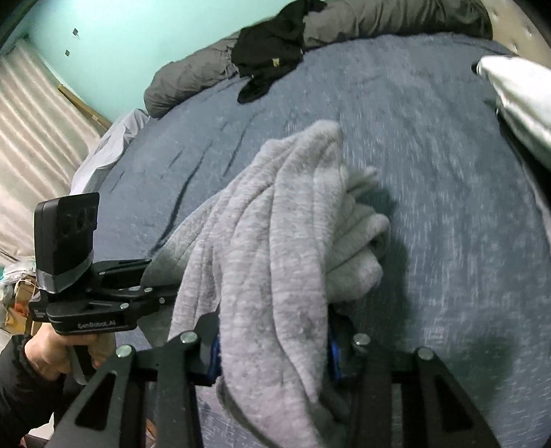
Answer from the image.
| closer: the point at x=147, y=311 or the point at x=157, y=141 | The point at x=147, y=311. |
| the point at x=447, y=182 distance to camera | 20.5 centimeters. |
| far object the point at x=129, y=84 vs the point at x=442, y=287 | The point at x=129, y=84. |
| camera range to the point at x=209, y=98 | 79.5 centimeters. |
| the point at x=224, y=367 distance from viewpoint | 7.0 centimeters. |
